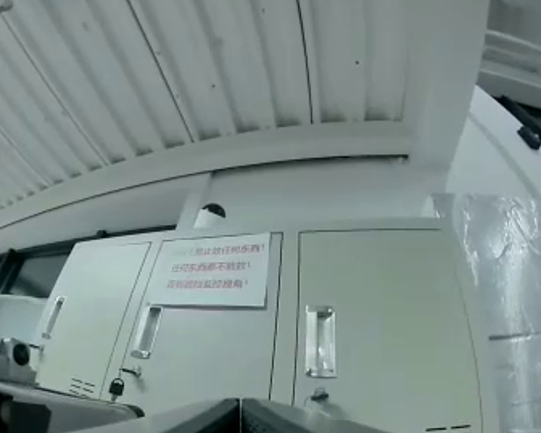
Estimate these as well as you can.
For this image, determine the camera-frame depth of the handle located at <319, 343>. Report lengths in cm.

About 30.4 centimeters.

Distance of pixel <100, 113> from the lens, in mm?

About 1343 millimeters.

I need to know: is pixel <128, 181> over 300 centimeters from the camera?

No.

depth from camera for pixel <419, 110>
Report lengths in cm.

Looks like 110.4 centimeters.

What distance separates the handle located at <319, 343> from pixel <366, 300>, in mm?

Looks like 99 millimeters.

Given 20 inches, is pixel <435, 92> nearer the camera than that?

No.

